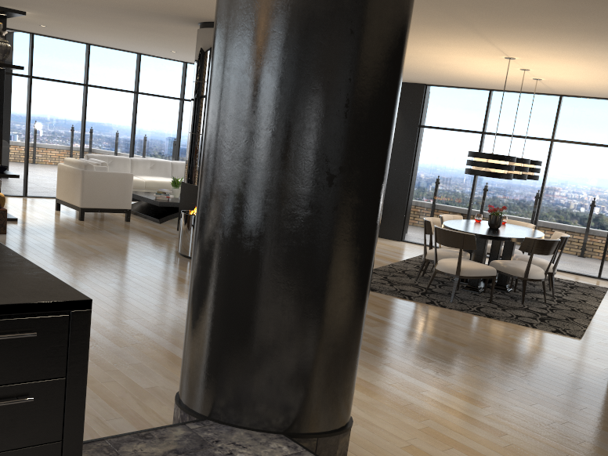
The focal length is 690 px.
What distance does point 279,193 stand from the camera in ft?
10.1

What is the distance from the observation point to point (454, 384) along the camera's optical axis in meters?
4.96

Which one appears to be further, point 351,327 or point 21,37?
point 21,37

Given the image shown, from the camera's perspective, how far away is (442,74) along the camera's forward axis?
10.3m

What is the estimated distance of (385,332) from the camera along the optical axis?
6.13 metres

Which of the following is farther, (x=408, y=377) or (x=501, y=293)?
(x=501, y=293)

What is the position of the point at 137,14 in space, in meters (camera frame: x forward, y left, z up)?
(8.13, 1.92, 2.44)

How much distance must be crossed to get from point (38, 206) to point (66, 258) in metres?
4.06

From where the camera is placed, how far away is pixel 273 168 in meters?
3.06

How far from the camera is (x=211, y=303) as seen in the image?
10.6ft

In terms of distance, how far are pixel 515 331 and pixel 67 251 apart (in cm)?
495

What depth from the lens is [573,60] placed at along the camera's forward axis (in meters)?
7.62

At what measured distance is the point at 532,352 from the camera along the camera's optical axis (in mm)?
6098

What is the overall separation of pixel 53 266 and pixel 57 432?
17.6 feet

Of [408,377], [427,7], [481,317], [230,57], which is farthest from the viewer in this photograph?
[481,317]

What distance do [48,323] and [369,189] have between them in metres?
1.67

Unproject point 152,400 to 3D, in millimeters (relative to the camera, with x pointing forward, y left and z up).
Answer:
(3942, 885, -1007)

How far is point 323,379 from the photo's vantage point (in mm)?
3221

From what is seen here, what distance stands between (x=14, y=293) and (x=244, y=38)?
161 cm

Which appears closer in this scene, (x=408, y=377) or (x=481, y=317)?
(x=408, y=377)

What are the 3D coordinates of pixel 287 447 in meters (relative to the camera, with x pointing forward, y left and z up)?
(3.07, 0.07, -1.00)

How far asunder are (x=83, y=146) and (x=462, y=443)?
33.6 feet

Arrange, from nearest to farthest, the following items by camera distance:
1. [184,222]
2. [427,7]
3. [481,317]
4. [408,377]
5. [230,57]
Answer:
[230,57]
[408,377]
[427,7]
[481,317]
[184,222]
